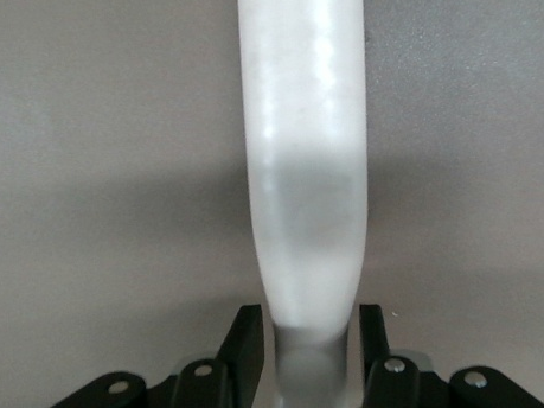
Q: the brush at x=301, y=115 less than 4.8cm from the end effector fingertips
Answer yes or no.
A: No.
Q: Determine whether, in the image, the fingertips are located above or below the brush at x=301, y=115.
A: Below.
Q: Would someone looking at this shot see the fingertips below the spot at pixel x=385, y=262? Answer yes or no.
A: Yes.
